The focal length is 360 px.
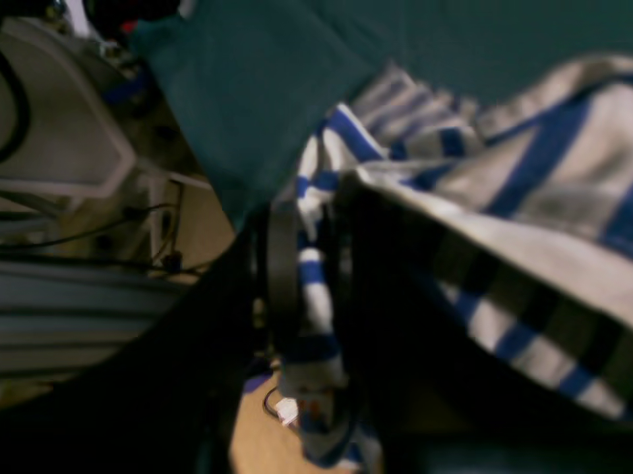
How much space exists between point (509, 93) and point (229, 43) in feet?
0.832

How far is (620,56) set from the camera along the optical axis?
0.632ft

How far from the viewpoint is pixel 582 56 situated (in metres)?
0.205

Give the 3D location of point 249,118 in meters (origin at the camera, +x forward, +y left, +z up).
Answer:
(0.305, 0.057, 0.101)

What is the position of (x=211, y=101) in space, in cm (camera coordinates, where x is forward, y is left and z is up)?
(33.2, 9.7, 12.6)

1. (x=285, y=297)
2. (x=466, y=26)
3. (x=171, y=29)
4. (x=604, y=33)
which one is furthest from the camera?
(x=171, y=29)

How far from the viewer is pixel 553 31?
21.6 cm

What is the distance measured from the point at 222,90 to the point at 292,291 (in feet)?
0.969

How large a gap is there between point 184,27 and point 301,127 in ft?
0.700

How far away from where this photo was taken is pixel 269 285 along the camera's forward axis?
86 mm

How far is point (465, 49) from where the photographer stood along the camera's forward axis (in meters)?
0.238

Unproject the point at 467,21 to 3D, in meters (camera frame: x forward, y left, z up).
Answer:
(0.242, -0.100, 0.144)

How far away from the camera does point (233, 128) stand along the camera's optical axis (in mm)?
310

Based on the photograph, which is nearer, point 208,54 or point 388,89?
point 388,89

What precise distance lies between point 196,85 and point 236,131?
84 millimetres

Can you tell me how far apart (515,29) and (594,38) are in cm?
4.3

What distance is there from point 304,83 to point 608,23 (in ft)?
0.632

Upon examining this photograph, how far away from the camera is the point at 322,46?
0.290m

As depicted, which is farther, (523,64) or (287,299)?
(523,64)

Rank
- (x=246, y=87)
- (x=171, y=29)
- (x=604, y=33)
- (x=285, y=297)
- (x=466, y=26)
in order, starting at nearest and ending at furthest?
1. (x=285, y=297)
2. (x=604, y=33)
3. (x=466, y=26)
4. (x=246, y=87)
5. (x=171, y=29)

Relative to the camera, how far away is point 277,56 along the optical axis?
0.310 meters

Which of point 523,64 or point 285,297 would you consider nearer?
point 285,297

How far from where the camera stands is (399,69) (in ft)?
0.821
